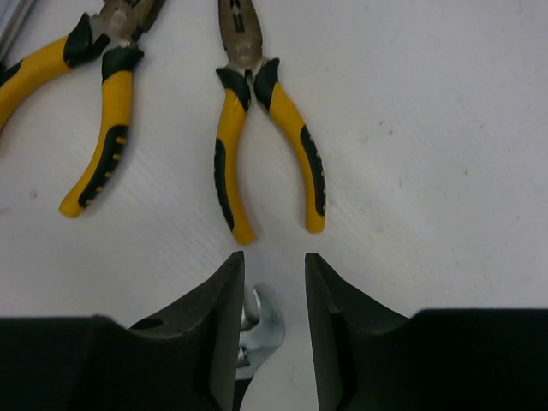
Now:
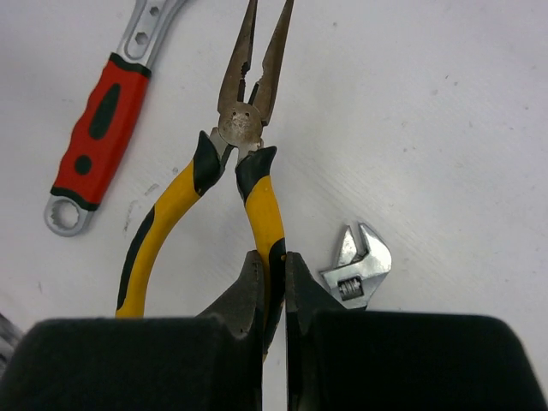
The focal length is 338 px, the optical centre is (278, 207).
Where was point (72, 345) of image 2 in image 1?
on the gripper
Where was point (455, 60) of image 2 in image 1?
[393, 105]
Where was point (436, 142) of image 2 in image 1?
[357, 200]
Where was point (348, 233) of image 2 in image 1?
hidden
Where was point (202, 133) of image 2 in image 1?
moved
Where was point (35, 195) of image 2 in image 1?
out of view
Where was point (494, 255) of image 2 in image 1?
hidden
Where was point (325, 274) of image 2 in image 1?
hidden
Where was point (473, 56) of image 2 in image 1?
[414, 104]
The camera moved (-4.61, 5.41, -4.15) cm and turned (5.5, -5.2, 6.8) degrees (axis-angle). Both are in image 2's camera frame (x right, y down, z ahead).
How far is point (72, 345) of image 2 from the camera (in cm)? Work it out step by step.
Same point in image 1: it moves with the camera, so can't triangulate
Estimated depth ~ 3.3 cm
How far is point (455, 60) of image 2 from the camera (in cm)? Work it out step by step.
Same point in image 1: (393, 105)
Lens distortion: small
Without the rotation = (393, 105) rotated by (-5.5, 5.2, -6.8) degrees = (414, 122)
Shift in y = 122 - 60 = 62 px
Pixels from centre = 122 - 207 = -85 px
Depth = (focal length * move down - pixels from centre * move ahead) / shift = (338 * 5.41 - (-85) * (-4.15)) / 62 = (1828.58 - 352.75) / 62 = 1475.83 / 62 = 23.8 cm
